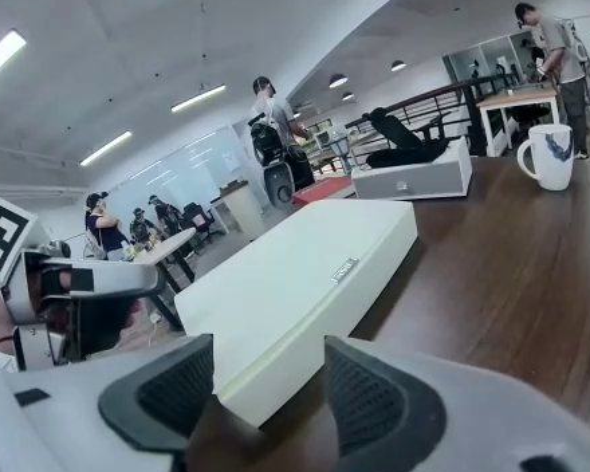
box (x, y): column 305, row 262
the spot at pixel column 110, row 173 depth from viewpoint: 3.44m
